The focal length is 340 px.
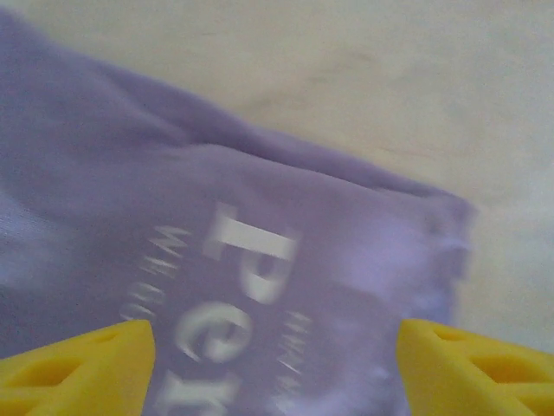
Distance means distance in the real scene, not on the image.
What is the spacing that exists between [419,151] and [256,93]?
0.14 m

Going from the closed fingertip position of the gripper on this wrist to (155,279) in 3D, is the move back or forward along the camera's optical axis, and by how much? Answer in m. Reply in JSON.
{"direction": "forward", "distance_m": 0.054}

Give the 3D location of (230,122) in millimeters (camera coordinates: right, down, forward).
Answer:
(-20, -42, 165)

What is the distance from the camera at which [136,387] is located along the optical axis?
3.29 inches

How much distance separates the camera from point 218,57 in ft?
0.52

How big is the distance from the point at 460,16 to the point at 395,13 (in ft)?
0.26

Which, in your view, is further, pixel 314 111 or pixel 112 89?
pixel 314 111

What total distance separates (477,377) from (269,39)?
0.545ft

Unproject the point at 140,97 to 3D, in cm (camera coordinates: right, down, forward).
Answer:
(-5.5, -4.7, 14.2)

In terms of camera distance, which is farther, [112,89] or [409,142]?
[409,142]

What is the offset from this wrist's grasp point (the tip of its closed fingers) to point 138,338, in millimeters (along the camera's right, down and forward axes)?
(-34, -3, -9)

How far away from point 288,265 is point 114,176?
95 millimetres

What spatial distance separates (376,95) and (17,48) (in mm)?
188

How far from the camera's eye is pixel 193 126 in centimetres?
15.6

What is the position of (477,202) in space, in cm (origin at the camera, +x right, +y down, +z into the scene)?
(18.4, -0.6, 30.3)

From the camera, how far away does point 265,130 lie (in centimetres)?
17.6

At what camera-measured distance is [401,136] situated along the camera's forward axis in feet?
0.78

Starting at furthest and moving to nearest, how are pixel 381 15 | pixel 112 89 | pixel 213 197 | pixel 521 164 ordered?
pixel 521 164 → pixel 381 15 → pixel 213 197 → pixel 112 89

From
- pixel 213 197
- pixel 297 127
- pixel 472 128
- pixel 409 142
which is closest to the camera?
pixel 213 197

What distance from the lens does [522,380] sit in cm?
6.5

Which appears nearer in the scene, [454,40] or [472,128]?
[454,40]

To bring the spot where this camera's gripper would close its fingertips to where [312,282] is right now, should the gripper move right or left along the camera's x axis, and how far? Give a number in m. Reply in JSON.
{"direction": "right", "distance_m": 0.021}

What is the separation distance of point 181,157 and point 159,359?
0.09m

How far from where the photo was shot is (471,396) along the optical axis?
0.200ft

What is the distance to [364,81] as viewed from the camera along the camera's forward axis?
8.34 inches

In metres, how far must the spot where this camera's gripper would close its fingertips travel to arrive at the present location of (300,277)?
0.09

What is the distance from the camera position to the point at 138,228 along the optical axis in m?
0.14
